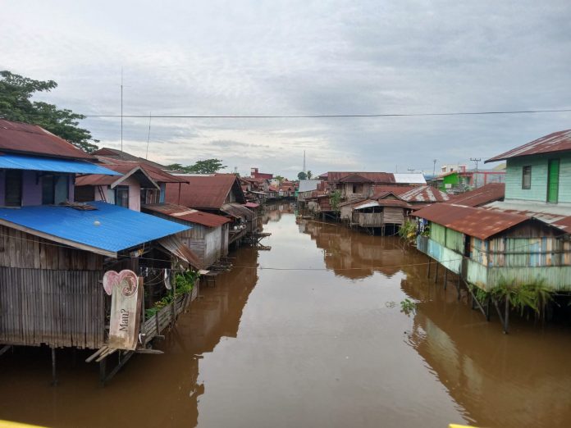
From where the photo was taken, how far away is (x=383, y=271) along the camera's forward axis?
81.8 feet

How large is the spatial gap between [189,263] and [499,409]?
31.9 ft

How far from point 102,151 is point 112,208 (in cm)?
2100

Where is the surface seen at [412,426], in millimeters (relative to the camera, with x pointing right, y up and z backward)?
(2960, -4971, -8977)

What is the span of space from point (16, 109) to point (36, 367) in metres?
22.8

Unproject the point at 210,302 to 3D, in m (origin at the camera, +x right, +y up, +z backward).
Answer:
(-3.52, -4.13, -18.02)

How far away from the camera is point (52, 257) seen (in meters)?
9.34

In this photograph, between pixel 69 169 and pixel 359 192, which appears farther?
pixel 359 192

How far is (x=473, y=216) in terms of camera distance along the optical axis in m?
16.4

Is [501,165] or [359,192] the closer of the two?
[359,192]

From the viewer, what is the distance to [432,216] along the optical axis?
783 inches

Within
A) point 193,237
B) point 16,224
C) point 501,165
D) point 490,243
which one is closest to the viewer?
point 16,224

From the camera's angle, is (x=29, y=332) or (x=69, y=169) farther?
(x=69, y=169)

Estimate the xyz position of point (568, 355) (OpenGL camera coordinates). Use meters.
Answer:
(9.15, -4.58, -12.45)

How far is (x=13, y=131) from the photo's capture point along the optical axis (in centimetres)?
1172

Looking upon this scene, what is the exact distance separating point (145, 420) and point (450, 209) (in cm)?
1672

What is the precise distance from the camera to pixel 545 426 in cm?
898

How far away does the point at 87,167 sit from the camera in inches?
482

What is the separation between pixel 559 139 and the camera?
675 inches

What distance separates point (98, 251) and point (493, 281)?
1257cm

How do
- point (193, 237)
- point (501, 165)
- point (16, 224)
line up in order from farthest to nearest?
1. point (501, 165)
2. point (193, 237)
3. point (16, 224)

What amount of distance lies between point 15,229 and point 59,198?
3395 millimetres

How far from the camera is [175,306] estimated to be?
38.5 ft
